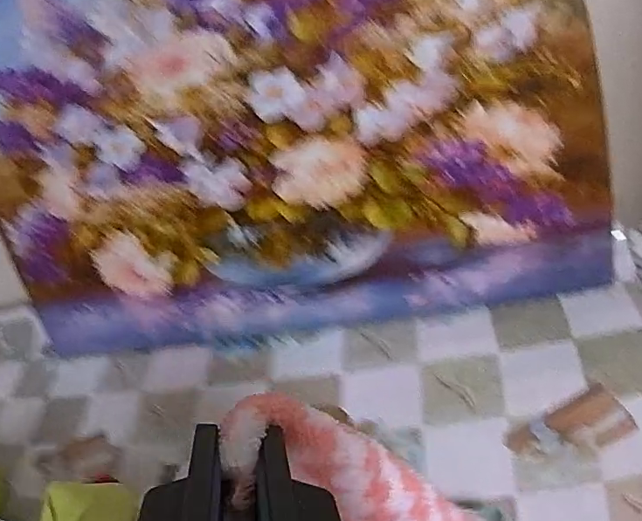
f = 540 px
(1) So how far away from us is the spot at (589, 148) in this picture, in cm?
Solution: 38.6 cm.
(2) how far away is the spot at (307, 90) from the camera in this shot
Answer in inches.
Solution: 15.8 in.
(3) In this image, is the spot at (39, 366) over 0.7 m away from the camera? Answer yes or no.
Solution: No.
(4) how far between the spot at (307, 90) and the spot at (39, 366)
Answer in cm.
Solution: 44.5 cm.
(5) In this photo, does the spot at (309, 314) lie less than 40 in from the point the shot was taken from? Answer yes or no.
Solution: Yes.
